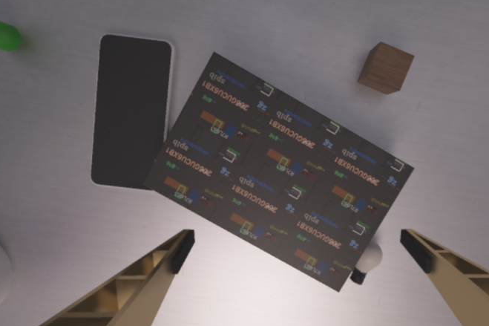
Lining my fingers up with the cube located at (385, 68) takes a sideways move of nine centimetres to the right.
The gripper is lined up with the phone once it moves fifteen centimetres to the left and five centimetres up.
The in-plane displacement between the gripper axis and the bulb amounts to eight centimetres to the right and nine centimetres down.
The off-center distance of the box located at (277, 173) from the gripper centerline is one centimetre to the left.
